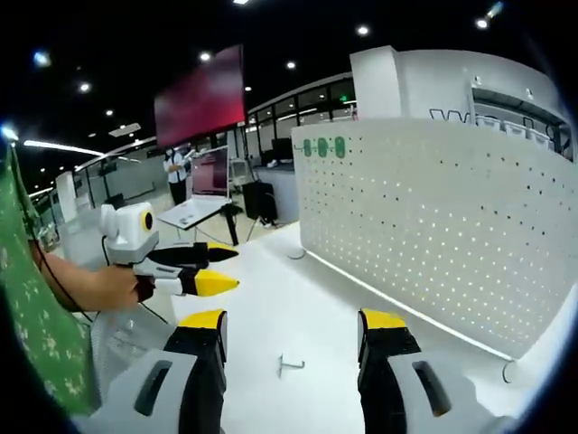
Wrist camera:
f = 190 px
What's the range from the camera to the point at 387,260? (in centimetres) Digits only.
35.0
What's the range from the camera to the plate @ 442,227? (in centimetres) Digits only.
23.5
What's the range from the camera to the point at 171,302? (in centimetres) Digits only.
40.5
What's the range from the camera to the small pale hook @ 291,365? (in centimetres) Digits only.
26.0
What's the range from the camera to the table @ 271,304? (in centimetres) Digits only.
40.8
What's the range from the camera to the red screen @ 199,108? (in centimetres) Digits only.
60.3
